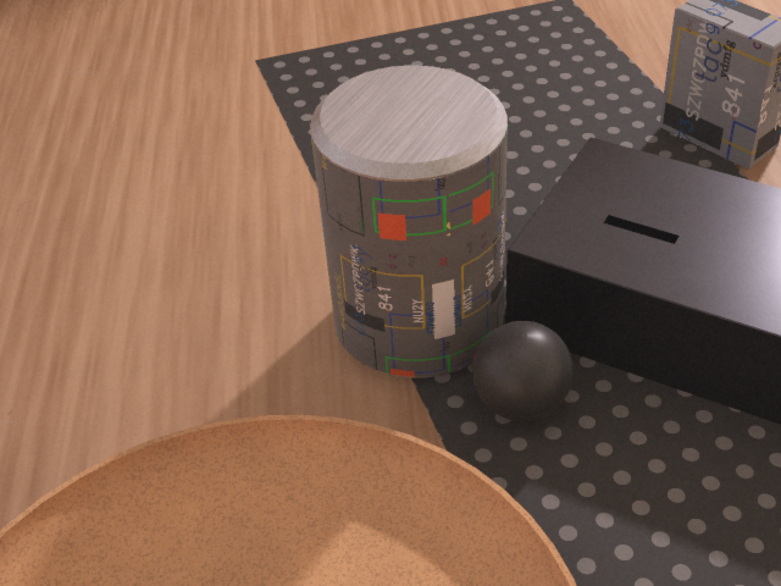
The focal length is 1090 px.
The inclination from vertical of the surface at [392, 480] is 65 degrees.
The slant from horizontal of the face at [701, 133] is 90 degrees.
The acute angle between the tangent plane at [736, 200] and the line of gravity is 90 degrees.
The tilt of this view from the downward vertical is 48 degrees.
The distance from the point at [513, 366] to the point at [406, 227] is 0.07 m.
